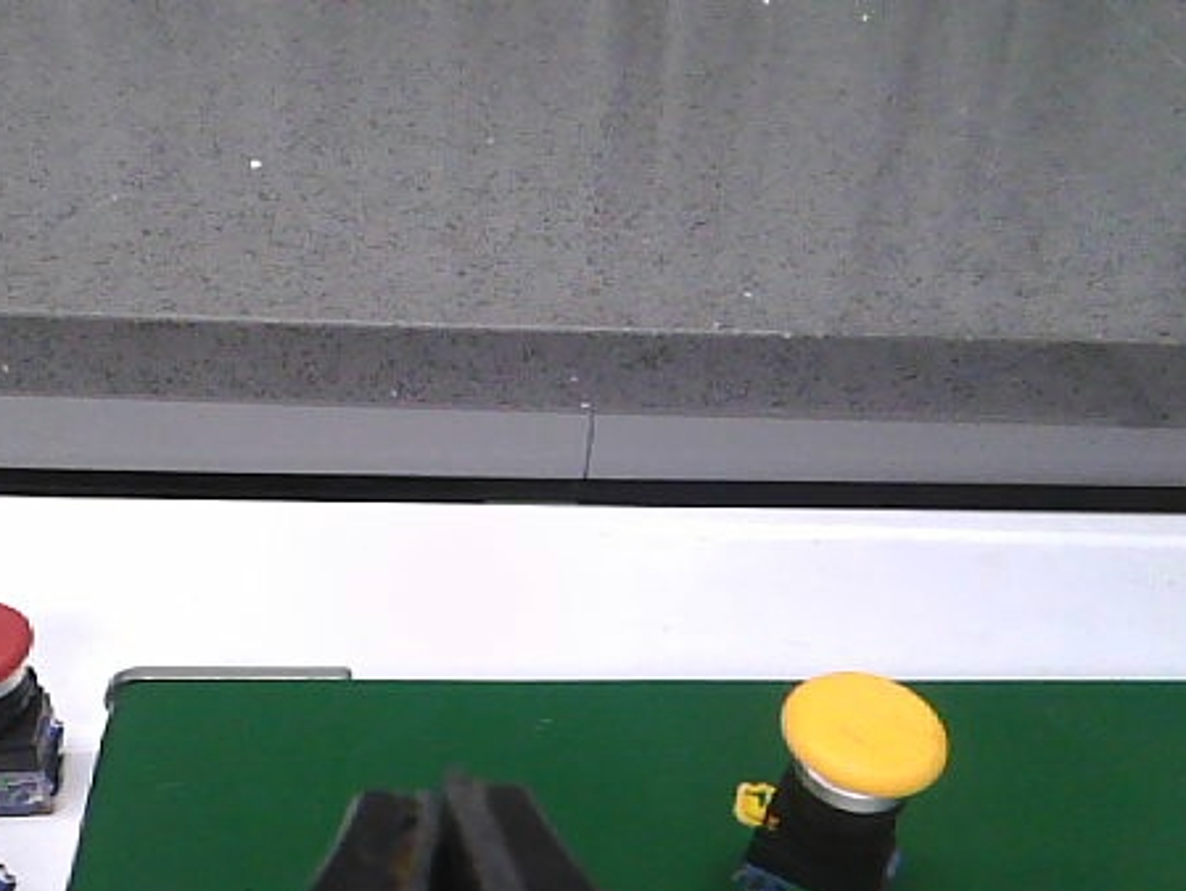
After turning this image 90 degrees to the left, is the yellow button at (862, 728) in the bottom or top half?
top
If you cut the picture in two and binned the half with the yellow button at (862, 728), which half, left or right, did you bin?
right
